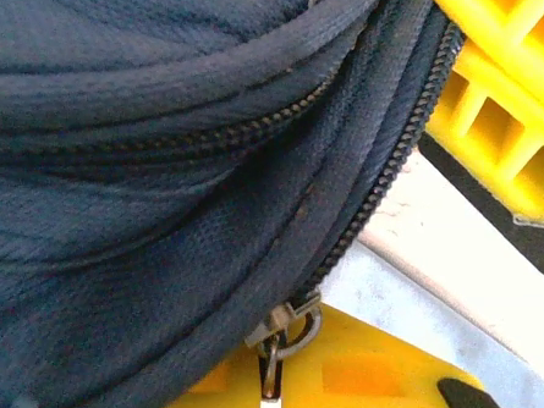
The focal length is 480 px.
excess range of the spot at <515, 284> relative to the spot at <377, 128>: 0.261 m.
the spot at <402, 385> or the spot at <511, 274> in front: The spot at <402, 385>.
depth reading for the spot at <538, 99>: 0.069 m.
the spot at <511, 82> camera range: 0.071 m.
camera depth of the spot at <439, 386>: 0.064 m.
